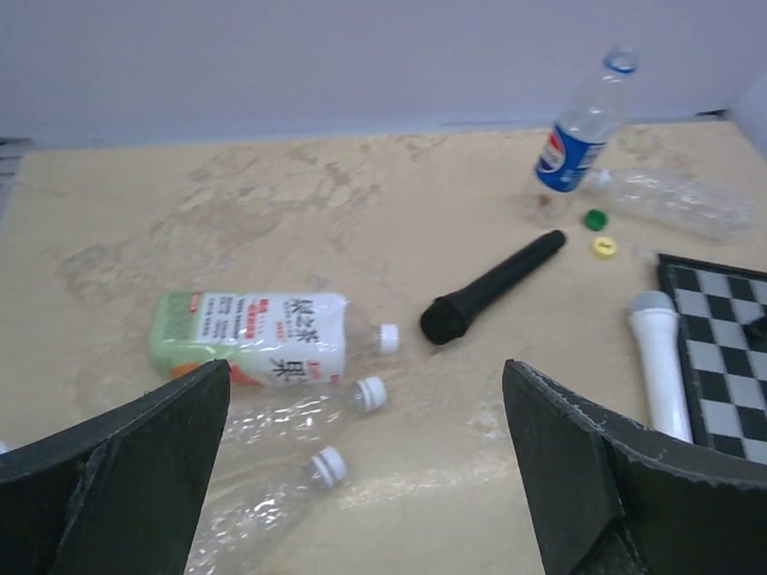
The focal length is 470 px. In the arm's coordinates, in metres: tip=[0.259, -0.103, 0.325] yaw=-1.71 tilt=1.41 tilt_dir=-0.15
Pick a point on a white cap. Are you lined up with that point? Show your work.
White cap: at (328, 461)
Going straight down, the gripper lands at: (348, 509)
Offset right in the image: about -0.019 m
Offset up in the image: about 0.032 m
Image right, in the arm's axes = (cos(yaw), sin(yaw)) = (cos(-1.71), sin(-1.71)) = (-0.139, -0.990)
Image up, in the arm's axes = (-sin(yaw), cos(yaw)) = (0.990, -0.139)
Move = offset right * image right + offset up * image up = -0.019 * (-0.139, -0.990) + 0.032 * (0.990, -0.139) = (0.034, 0.014) m
Target = tip + move = (0.259, -0.103) + (0.034, 0.014) = (0.293, -0.089) m
Distance to move = sqrt(0.034^2 + 0.014^2) = 0.037 m
Lined up (within 0.02 m)? 0.037 >= 0.02, so no
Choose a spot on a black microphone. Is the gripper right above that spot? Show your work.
Black microphone: at (448, 318)
Going straight down, the gripper lands at: (348, 509)
Offset right in the image: about 0.095 m
Offset up in the image: about 0.178 m
Image right, in the arm's axes = (cos(yaw), sin(yaw)) = (cos(-1.71), sin(-1.71)) = (-0.139, -0.990)
Image up, in the arm's axes = (-sin(yaw), cos(yaw)) = (0.990, -0.139)
Move = offset right * image right + offset up * image up = 0.095 * (-0.139, -0.990) + 0.178 * (0.990, -0.139) = (0.163, -0.119) m
Target = tip + move = (0.259, -0.103) + (0.163, -0.119) = (0.422, -0.222) m
Distance to move = sqrt(0.163^2 + (-0.119)^2) = 0.202 m
Lined up (within 0.02 m)? 0.202 >= 0.02, so no
